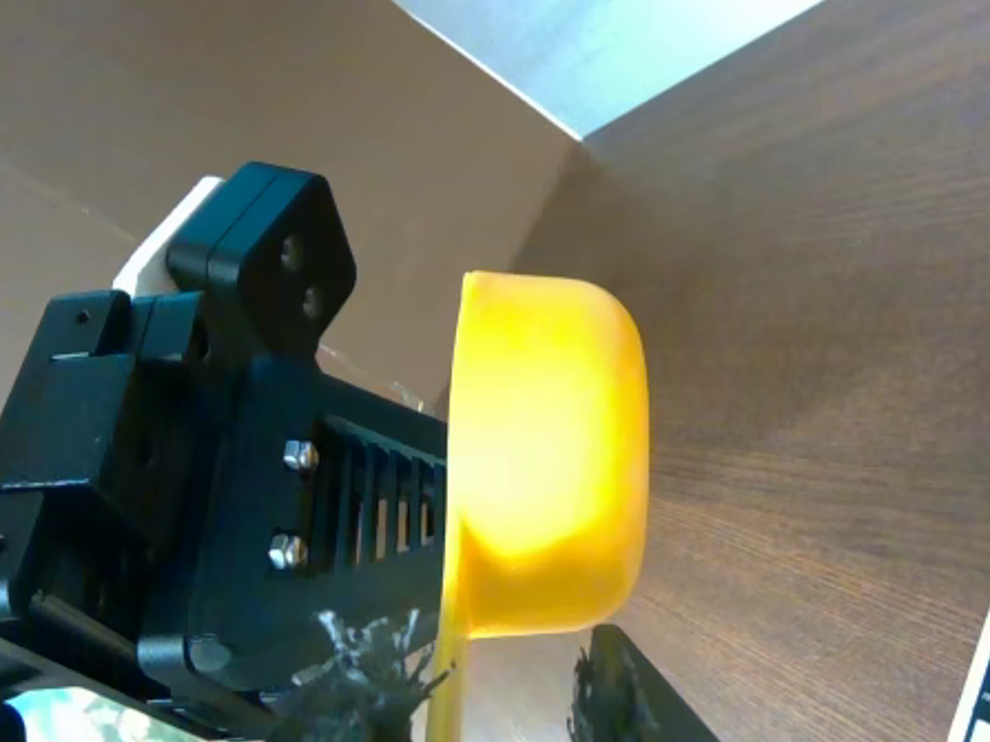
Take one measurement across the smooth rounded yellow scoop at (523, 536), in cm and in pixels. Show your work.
Real size ≈ 2.9 cm
Opposite edges: (447, 531), (644, 545)
Size in the image = sqrt((644 - 447)^2 + (545 - 531)^2) = 197 px
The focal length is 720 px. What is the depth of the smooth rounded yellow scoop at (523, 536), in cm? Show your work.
Distance = focal length * real size / size in the image = 720 * 2.9 / 197 = 10.6 cm
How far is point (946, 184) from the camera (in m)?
0.362
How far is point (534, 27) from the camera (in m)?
0.797
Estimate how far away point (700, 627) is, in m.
0.349
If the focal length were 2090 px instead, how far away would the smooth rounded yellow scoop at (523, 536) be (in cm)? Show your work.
Distance = focal length * real size / size in the image = 2090 * 2.9 / 197 = 30.8 cm
